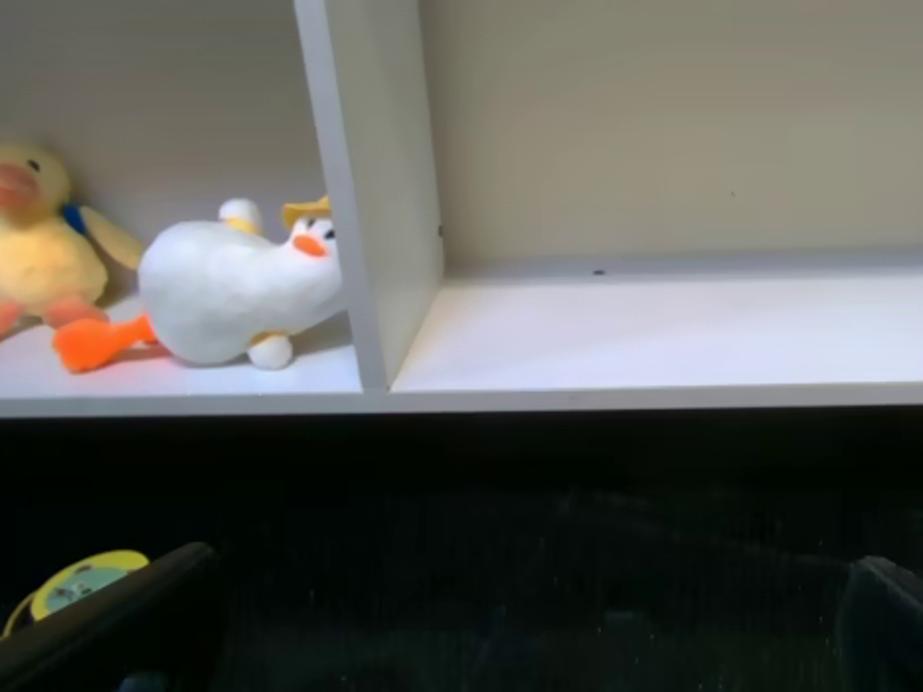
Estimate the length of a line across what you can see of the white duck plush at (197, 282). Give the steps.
Actual size ≈ 7.3 cm
Opposite edges: (196, 223), (199, 363)
Size in the image = √((199 - 196)² + (363 - 223)²) = 140 px
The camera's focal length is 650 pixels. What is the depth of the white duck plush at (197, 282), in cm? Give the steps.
Depth = focal length · actual size / size in the image = 650 · 7.3 / 140 = 33.9 cm
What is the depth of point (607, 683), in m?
0.263
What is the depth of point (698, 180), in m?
0.455
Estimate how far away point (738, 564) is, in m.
0.310
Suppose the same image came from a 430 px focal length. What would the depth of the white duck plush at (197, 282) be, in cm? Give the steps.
Depth = focal length · actual size / size in the image = 430 · 7.3 / 140 = 22.4 cm
